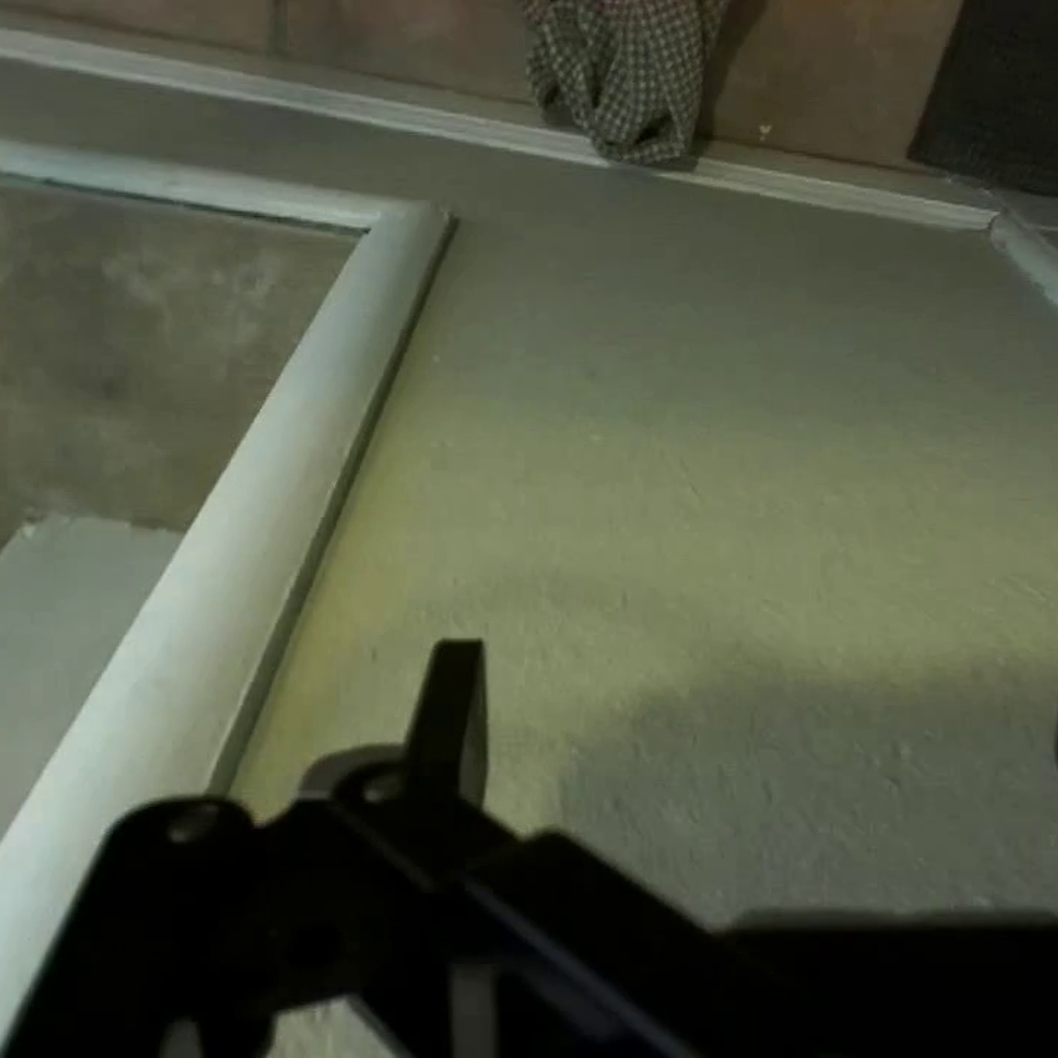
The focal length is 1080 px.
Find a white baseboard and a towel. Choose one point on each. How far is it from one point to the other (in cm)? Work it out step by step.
White baseboard: at (850, 194), depth ≈ 94.0 cm
Towel: at (628, 72), depth ≈ 93.4 cm
Difference in the image plane ≈ 22.0 cm
Depth difference = 94.0 − 93.4 = 0.6 cm
Total distance = √(difference in the image plane² + depth difference²) = √(22.0² + 0.6²) = 22.0 cm
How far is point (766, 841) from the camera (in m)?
0.307
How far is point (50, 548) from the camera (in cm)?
77.0
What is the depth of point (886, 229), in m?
0.901
